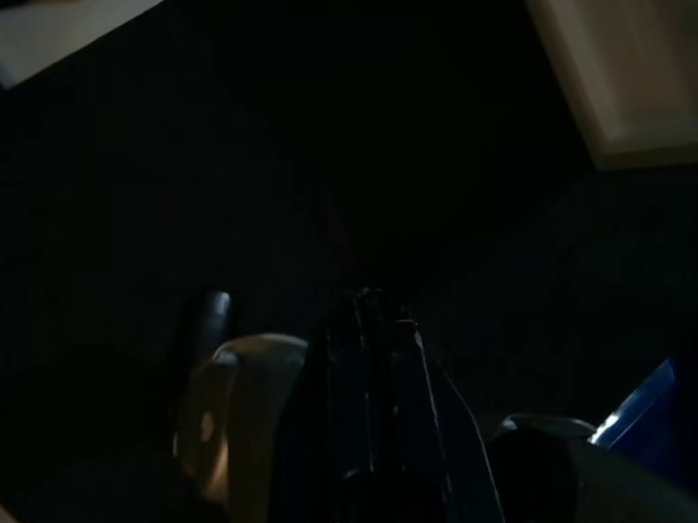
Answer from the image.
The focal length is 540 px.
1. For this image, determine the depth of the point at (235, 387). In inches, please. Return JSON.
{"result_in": 10.8}
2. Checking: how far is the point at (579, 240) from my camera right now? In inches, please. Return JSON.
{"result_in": 32.2}
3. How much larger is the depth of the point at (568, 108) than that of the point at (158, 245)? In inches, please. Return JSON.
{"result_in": 7.1}
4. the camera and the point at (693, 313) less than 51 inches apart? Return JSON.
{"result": true}
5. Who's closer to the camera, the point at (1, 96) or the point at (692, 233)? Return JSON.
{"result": "point at (1, 96)"}
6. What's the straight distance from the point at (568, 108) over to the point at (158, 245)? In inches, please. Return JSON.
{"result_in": 23.9}
